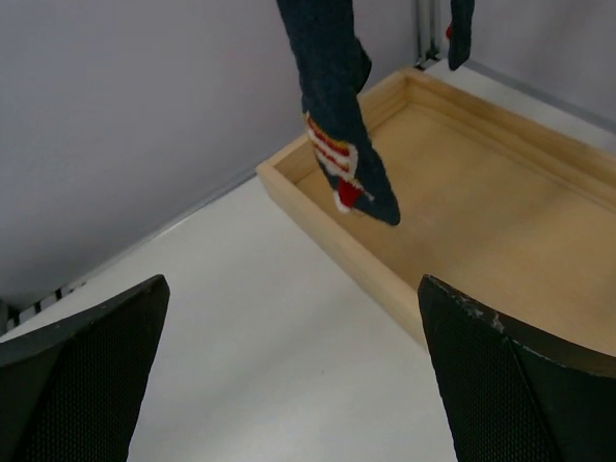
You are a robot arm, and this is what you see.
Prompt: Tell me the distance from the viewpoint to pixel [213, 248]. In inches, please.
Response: around 18.9 inches

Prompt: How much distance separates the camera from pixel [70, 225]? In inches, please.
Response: around 20.6 inches

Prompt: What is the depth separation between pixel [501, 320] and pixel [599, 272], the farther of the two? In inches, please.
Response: around 9.6 inches

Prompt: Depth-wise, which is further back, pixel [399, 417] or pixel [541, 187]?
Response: pixel [541, 187]

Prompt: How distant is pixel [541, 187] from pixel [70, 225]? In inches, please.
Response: around 22.0 inches

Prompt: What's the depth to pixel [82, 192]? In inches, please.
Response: around 19.9 inches

